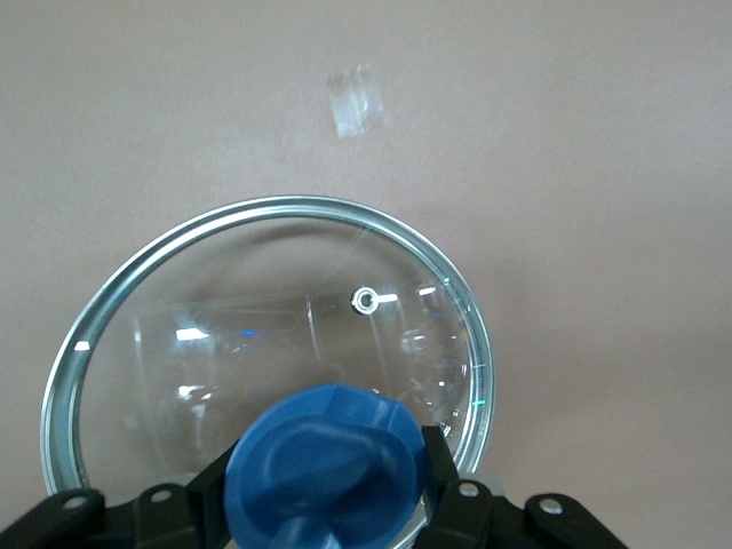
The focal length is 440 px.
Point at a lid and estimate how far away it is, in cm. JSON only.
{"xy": [265, 300], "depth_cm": 18.8}
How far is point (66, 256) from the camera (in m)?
0.205
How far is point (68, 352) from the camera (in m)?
0.150
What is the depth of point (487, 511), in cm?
10.5
